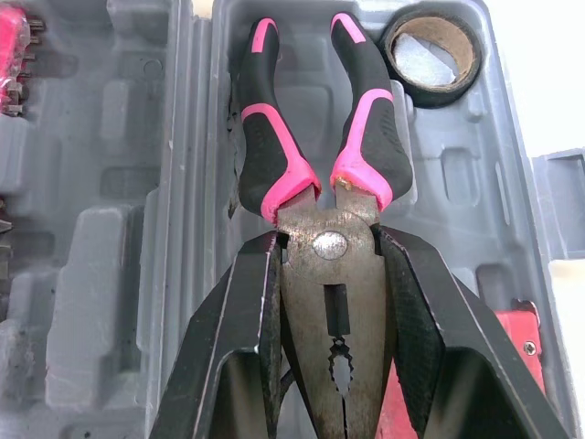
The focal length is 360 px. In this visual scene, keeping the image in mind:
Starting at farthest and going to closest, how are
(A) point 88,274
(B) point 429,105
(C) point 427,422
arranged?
(B) point 429,105, (A) point 88,274, (C) point 427,422

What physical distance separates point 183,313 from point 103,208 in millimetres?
47

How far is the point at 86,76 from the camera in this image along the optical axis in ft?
0.473

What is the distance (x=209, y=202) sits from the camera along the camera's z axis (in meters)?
0.121

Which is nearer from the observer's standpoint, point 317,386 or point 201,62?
point 317,386

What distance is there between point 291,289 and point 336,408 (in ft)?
0.085

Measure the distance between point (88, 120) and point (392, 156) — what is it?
115 mm

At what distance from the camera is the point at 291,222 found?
89mm

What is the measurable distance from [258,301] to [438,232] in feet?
0.300

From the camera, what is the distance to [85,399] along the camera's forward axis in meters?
0.111

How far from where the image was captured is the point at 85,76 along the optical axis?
0.473 ft

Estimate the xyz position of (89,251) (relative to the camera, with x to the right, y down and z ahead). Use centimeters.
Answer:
(-6.7, 1.0, 11.8)

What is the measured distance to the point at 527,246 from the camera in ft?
0.425

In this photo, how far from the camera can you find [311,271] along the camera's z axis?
8.2cm

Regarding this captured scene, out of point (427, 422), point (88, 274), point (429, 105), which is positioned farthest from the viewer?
point (429, 105)

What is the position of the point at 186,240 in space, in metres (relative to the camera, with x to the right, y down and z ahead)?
(-0.035, 0.007, 0.118)

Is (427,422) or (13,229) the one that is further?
(13,229)

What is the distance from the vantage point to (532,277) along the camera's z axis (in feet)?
0.417

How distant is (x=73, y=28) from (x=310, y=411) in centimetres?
16.8

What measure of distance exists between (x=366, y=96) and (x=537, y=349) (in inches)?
3.96

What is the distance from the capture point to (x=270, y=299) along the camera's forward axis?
6.8 centimetres

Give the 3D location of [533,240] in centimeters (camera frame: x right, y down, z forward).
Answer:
(8.8, 0.7, 13.0)
